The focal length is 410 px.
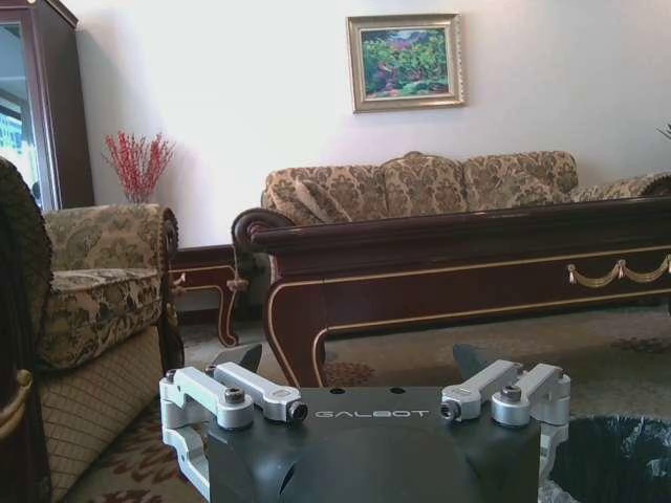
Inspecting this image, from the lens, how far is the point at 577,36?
2.95 metres

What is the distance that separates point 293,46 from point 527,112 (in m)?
1.72

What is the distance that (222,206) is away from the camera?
278.3cm

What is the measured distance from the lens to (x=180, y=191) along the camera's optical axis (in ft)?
9.05

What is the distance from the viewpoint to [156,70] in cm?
272.6

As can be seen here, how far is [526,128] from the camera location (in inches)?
115.66

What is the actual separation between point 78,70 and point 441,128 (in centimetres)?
243.8

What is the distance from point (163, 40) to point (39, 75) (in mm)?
798

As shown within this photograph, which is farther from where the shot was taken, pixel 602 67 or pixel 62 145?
pixel 602 67

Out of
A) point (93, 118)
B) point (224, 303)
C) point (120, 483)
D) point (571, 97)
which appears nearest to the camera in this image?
point (120, 483)

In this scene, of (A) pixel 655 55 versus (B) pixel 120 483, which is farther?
(A) pixel 655 55

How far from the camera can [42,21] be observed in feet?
7.58

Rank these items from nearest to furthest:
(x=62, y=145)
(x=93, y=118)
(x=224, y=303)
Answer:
(x=224, y=303) < (x=62, y=145) < (x=93, y=118)

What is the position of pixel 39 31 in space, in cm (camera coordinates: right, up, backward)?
(-165.6, 125.6, -228.3)

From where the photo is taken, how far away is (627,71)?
2987 millimetres

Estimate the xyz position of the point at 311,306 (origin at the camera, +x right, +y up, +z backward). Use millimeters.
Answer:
(-47, -93, -782)

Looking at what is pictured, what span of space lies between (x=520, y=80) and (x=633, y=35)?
0.93 meters

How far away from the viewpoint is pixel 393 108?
2859 mm

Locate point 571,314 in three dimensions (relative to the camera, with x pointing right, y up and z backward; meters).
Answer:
(1.164, -0.286, -2.032)

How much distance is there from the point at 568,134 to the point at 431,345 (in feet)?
7.12

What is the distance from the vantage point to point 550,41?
2938 mm

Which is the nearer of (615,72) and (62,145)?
(62,145)

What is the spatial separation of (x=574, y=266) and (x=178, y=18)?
2.93 m
